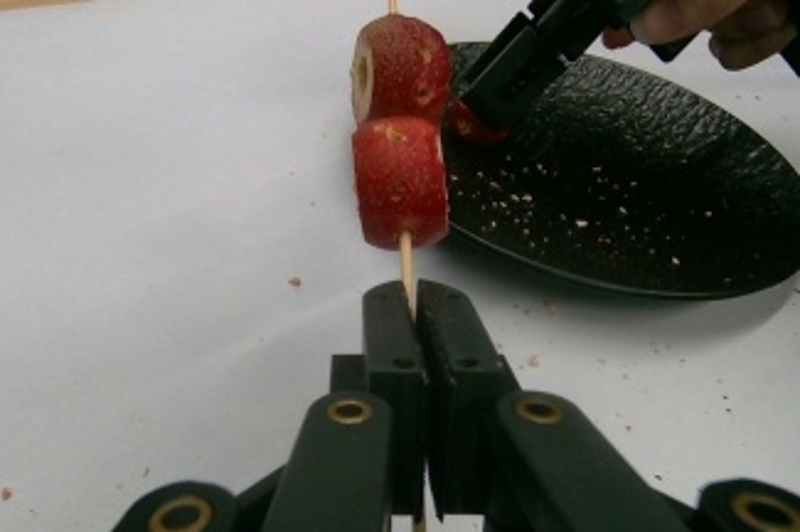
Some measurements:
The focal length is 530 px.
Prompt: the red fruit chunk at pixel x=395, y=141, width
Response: Best guess: 1.8 centimetres.

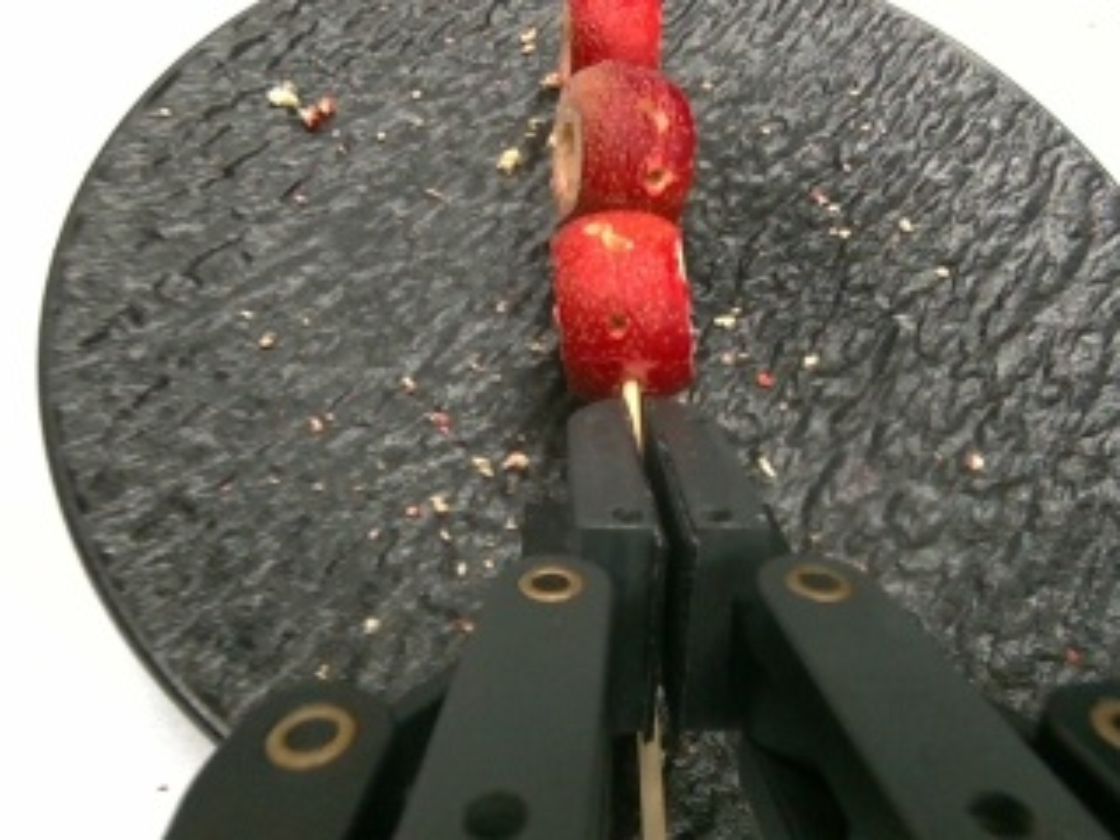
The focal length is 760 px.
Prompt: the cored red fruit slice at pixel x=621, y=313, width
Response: Best guess: 1.9 centimetres.

